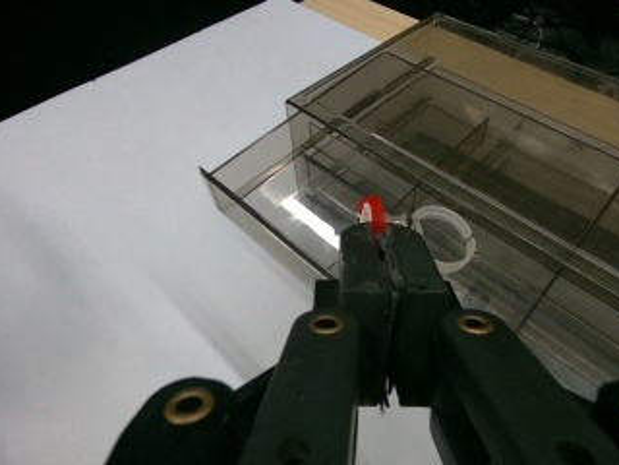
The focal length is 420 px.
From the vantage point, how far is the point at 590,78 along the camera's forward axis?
21.2 centimetres

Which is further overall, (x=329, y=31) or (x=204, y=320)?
(x=329, y=31)

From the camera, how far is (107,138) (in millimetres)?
374

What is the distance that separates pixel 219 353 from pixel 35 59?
1.686 feet

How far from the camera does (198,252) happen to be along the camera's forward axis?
0.29 m

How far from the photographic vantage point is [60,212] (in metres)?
0.33

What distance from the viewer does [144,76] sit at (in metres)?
0.43

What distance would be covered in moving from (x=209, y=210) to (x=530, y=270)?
222 millimetres

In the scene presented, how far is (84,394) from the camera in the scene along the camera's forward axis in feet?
0.79

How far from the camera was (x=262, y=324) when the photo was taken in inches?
10.09

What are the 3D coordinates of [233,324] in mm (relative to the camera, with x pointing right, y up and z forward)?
(-45, -56, 258)

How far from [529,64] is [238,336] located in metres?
0.23

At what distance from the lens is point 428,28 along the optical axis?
0.26 m

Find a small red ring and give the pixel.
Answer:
(376, 210)

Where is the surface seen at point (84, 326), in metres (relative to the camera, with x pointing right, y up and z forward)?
(-0.137, -0.057, 0.267)

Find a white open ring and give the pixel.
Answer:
[442,237]

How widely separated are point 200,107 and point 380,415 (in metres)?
0.30

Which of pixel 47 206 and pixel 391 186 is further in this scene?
pixel 47 206

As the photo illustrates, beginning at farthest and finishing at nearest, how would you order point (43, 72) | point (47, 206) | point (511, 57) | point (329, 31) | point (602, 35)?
point (602, 35) > point (43, 72) > point (329, 31) > point (47, 206) > point (511, 57)
